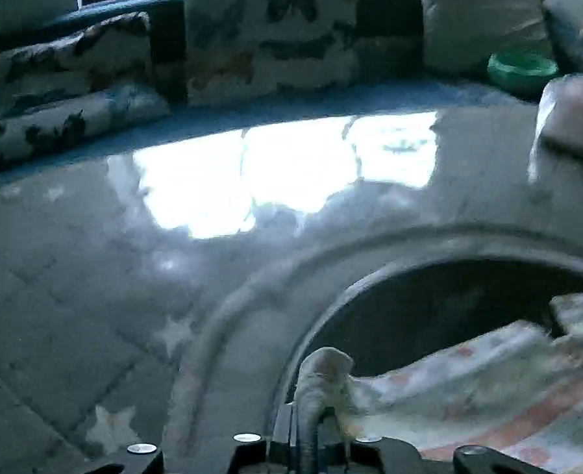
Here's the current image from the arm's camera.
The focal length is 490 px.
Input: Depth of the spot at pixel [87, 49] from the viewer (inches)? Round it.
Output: Around 54 in.
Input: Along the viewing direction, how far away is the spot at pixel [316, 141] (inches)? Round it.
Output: Around 16 in.
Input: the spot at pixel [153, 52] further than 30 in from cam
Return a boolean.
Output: True
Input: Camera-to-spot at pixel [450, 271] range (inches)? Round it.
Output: Around 10 in.
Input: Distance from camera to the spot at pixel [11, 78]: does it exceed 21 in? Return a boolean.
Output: True
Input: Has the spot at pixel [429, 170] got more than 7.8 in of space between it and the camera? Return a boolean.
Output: True
